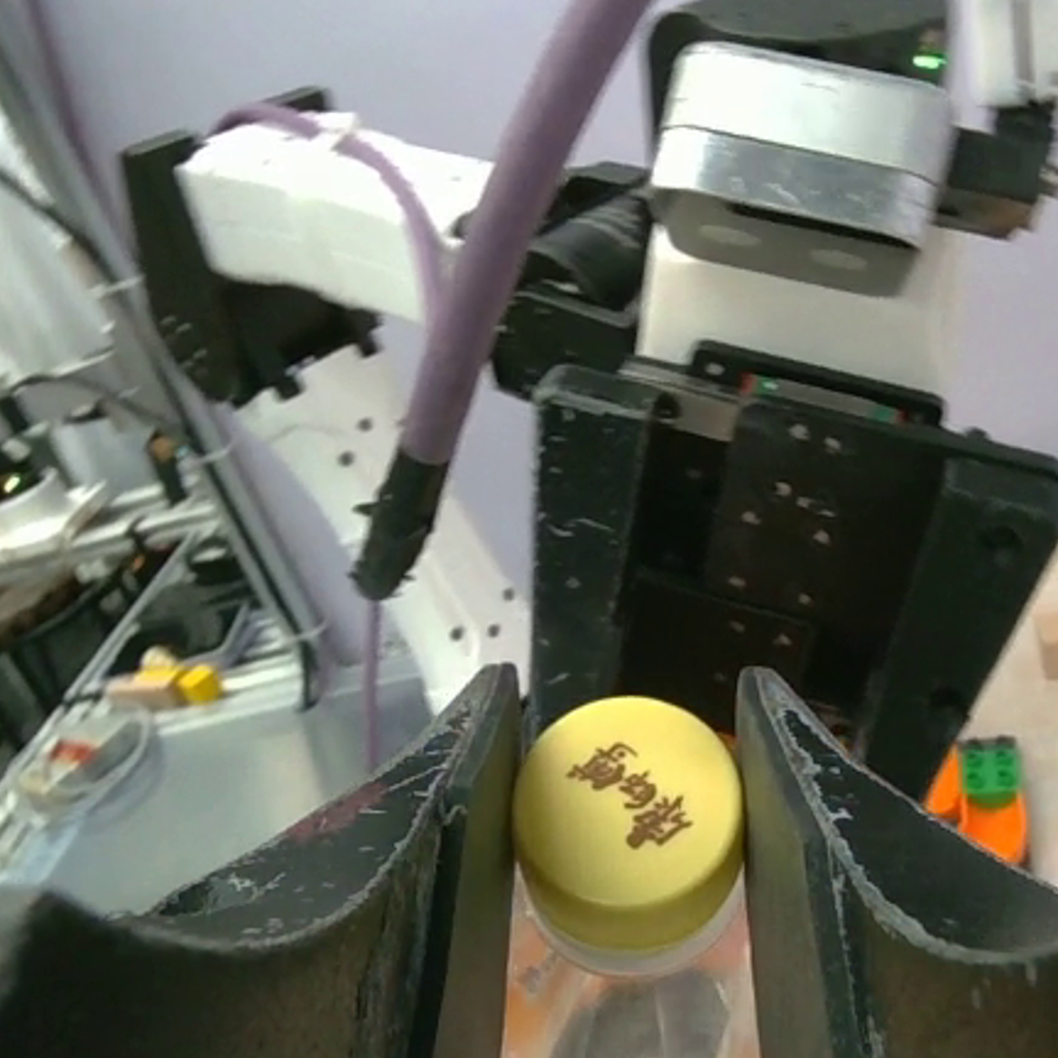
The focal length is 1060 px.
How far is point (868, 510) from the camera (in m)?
0.200
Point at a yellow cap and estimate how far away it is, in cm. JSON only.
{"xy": [630, 784], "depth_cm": 12.7}
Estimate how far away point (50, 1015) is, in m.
0.036
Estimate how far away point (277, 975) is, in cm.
4.8
